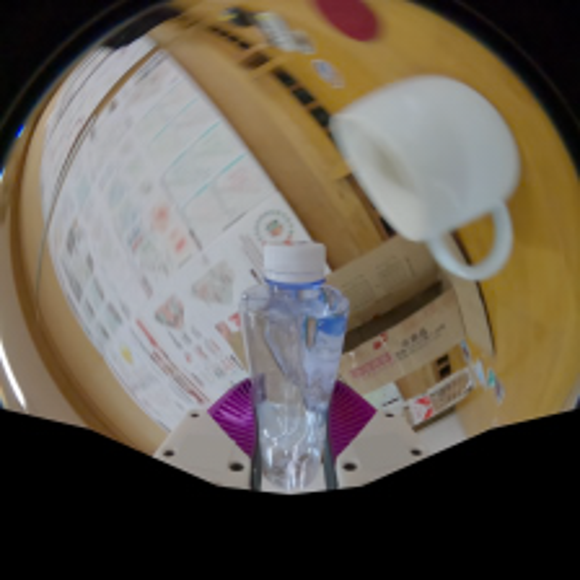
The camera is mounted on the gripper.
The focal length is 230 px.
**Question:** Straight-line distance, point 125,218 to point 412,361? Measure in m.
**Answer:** 0.821 m

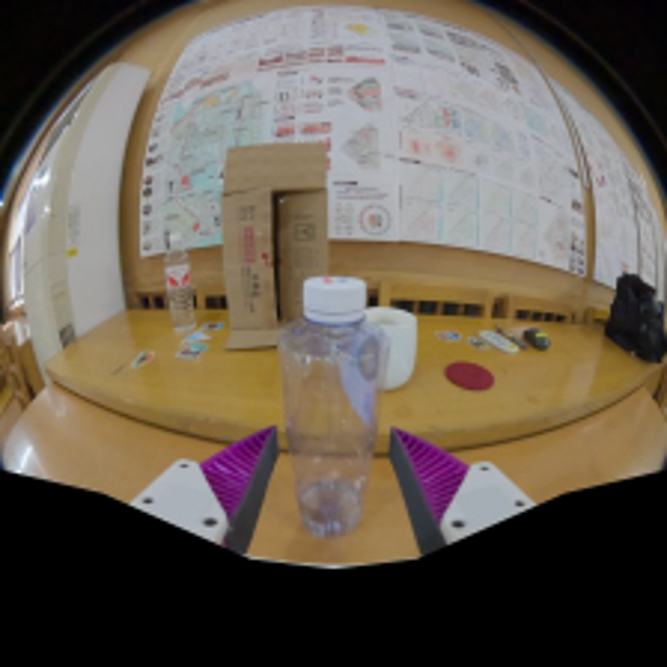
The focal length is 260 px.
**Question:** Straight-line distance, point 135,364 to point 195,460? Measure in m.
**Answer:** 0.256 m

